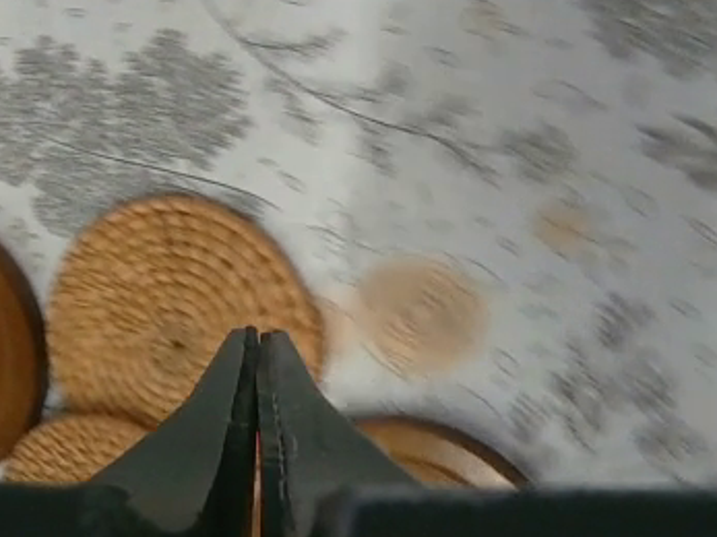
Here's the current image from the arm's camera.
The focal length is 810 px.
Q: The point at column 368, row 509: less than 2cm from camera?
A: no
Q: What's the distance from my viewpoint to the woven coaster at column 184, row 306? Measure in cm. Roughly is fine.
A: 28cm
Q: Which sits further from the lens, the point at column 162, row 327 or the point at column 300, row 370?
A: the point at column 162, row 327
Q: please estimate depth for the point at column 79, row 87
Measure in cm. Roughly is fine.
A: 28cm
